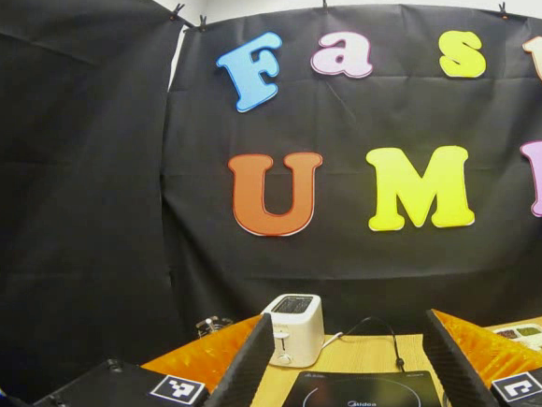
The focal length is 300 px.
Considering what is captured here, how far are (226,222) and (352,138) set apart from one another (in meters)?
0.522

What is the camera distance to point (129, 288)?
86.5 cm

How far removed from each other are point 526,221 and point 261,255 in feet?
2.887

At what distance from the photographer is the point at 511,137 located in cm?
73.1

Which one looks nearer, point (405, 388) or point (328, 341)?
point (405, 388)

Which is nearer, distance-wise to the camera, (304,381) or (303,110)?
(304,381)

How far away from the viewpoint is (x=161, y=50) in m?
1.002

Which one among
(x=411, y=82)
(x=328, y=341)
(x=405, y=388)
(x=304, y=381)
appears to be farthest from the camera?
(x=411, y=82)

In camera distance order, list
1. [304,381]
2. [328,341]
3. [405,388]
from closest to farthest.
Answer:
[405,388], [304,381], [328,341]

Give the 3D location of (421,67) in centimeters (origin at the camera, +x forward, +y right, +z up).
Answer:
(86.6, 51.4, 55.9)

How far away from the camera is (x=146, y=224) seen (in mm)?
964

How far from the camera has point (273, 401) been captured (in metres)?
0.475

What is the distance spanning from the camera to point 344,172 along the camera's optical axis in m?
0.911

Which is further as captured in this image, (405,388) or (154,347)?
(154,347)

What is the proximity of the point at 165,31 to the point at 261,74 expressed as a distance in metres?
0.501

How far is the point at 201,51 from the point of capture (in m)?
1.082

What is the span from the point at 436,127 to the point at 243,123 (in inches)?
26.28

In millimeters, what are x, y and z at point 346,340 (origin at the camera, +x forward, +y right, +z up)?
(762, 190, -451)

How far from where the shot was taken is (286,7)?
3.507 feet

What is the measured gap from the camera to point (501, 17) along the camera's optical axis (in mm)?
766

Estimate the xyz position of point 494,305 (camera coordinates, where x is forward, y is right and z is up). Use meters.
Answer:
(0.700, 0.677, -0.393)

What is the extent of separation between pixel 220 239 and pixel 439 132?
0.842 m

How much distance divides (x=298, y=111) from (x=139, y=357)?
110.1cm
